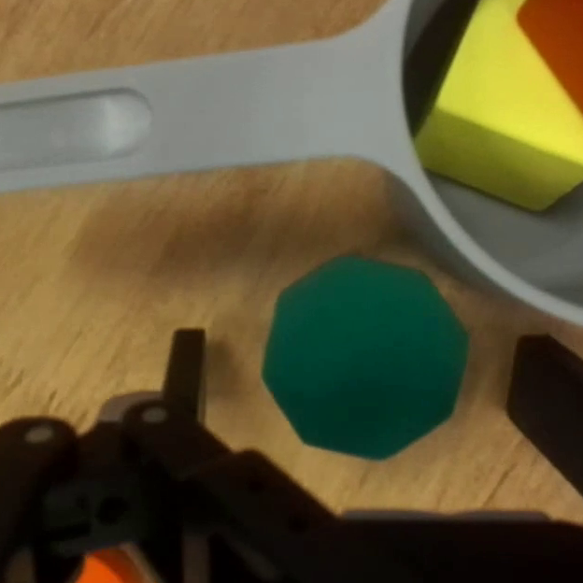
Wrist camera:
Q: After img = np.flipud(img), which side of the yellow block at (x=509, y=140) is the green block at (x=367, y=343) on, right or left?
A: left
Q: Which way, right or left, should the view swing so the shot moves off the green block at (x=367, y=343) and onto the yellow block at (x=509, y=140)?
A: right
